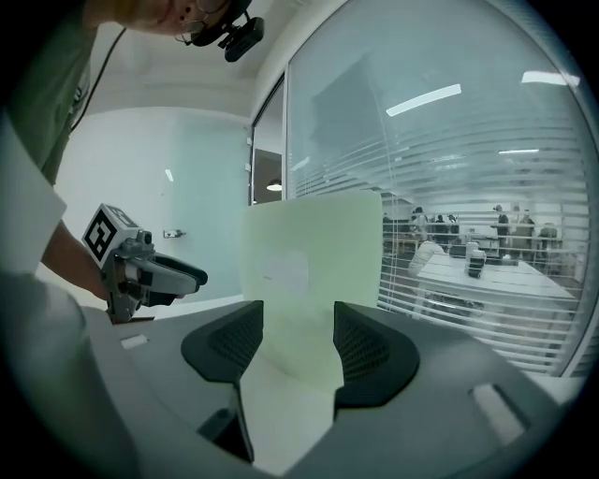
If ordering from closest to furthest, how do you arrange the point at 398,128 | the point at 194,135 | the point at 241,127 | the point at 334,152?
the point at 398,128 → the point at 334,152 → the point at 194,135 → the point at 241,127

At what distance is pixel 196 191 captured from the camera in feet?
3.889

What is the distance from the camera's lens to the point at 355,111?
372mm

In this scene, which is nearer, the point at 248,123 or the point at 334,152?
the point at 334,152

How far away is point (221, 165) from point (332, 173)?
136.9 cm

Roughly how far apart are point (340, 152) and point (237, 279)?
1.528m

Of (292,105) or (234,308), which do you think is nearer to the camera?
(234,308)

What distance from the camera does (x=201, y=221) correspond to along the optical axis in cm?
123.3

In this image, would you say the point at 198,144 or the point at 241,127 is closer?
the point at 198,144

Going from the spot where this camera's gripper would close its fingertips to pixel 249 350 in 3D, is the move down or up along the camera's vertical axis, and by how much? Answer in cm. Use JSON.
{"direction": "down", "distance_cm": 1.8}

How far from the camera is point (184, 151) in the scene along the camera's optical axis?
1071 millimetres

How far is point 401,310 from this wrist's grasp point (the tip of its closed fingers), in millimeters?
364

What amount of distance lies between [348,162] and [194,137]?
5.431 ft

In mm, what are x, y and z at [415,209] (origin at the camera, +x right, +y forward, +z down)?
(271, 280, -60)

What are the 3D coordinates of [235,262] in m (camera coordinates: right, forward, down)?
(-0.716, 1.438, 0.308)

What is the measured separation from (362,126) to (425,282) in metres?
0.476

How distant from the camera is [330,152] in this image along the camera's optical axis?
0.489 m

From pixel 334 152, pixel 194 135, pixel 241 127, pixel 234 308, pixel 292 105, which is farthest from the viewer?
pixel 241 127

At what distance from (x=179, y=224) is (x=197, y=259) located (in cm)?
38.1

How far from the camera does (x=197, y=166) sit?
1.171 m

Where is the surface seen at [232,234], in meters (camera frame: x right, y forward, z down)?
(-0.732, 1.418, 0.002)

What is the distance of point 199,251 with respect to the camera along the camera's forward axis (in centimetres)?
122.4

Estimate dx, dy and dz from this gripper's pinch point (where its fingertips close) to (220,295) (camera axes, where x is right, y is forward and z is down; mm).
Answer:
(-867, 1230, 608)

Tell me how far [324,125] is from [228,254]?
4.635 feet

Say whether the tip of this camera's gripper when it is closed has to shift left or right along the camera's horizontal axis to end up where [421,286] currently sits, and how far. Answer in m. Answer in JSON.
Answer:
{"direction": "right", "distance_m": 0.296}

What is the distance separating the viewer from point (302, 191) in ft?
2.148

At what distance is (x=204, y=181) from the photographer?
4.013ft
